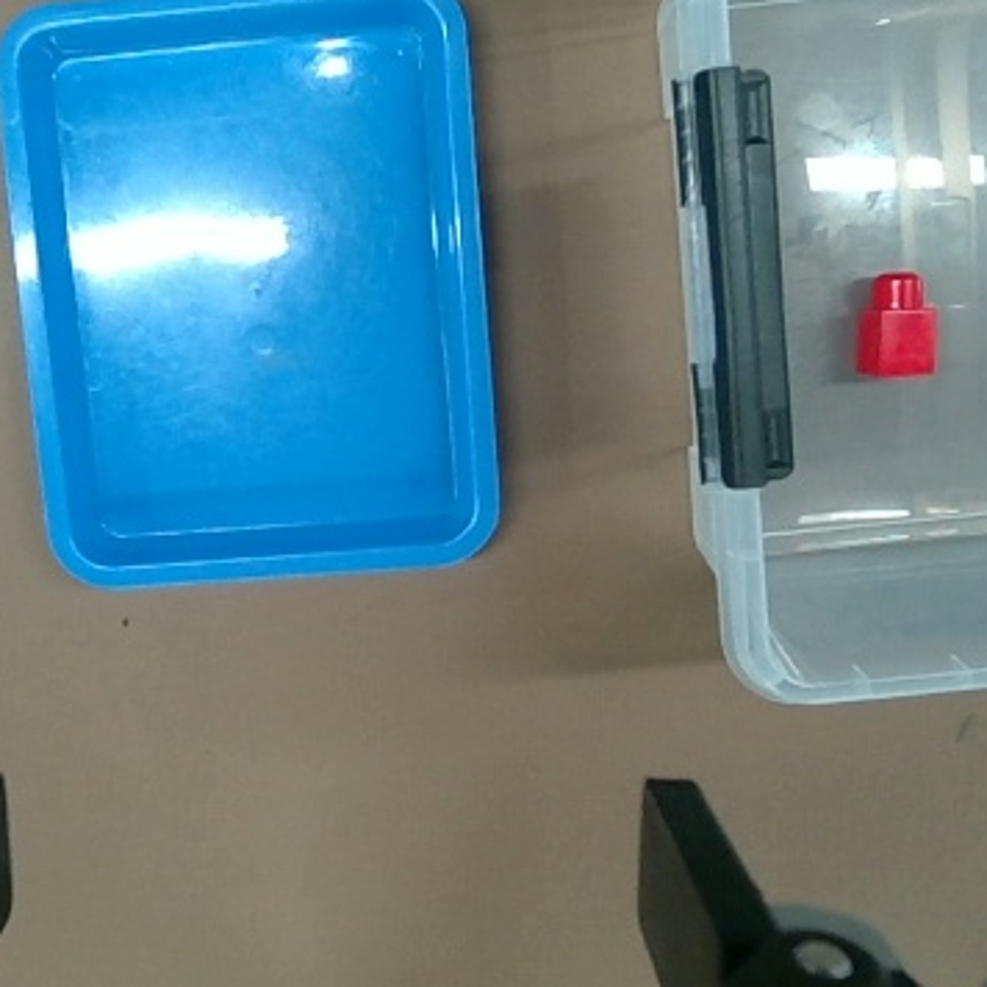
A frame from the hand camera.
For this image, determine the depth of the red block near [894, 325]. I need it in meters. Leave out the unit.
0.591
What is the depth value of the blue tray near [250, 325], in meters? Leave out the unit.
0.637
